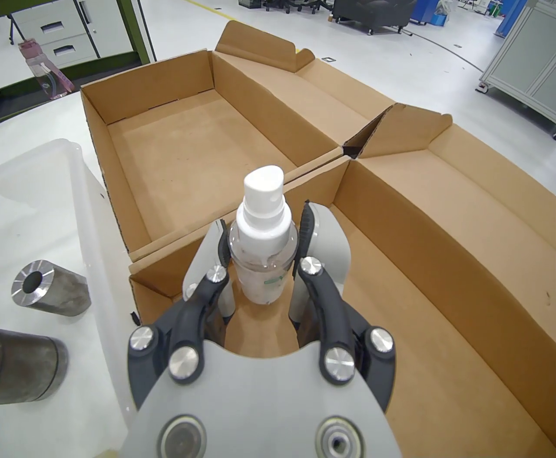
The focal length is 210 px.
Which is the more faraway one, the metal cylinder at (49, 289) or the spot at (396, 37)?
spot at (396, 37)
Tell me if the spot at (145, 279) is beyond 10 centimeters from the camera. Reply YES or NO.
YES.
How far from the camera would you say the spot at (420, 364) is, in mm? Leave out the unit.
161
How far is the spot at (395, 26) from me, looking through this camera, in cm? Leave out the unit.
235.7
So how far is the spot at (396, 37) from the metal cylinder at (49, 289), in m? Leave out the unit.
3.387
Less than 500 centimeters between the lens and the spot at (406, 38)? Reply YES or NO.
YES.
